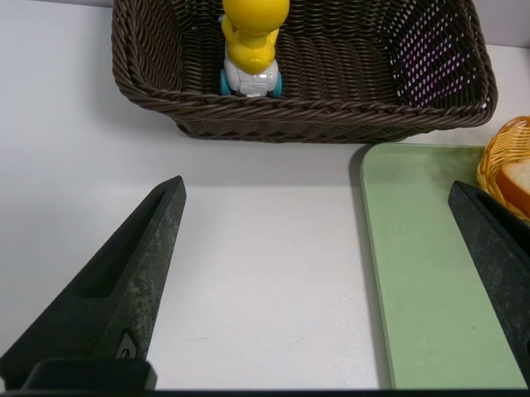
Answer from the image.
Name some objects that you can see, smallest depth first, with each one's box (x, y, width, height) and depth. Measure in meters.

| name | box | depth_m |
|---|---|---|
| yellow toy figure | [219, 0, 70, 98] | 0.277 |
| dark brown wicker basket | [112, 0, 385, 143] | 0.396 |

